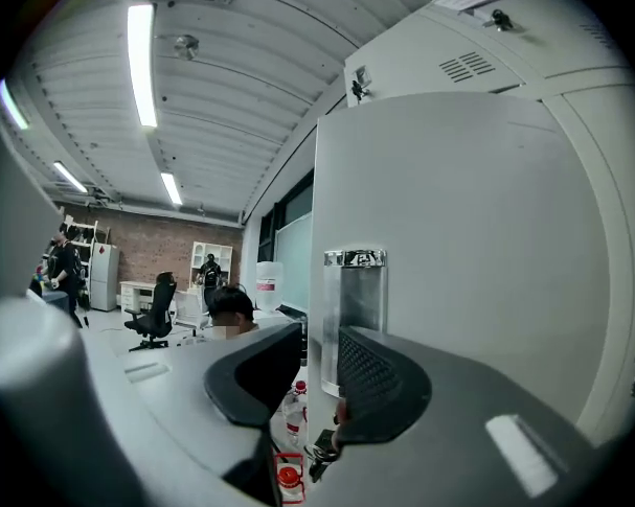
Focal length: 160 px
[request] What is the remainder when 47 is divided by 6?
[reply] Five
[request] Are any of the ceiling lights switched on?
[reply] Yes, several of the ceiling lights are lit.
[request] What's the camera's distance to the chrome handle near (356, 303)? Roughly is fine. Spell it out.
[reply] ten centimetres
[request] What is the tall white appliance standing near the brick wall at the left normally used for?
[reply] Keeping food and drinks cold
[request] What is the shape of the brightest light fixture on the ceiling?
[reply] It is a long, narrow rectangle.
[request] closer to camera: the point at (273, 188) or the point at (246, 119)?
[reply] the point at (246, 119)
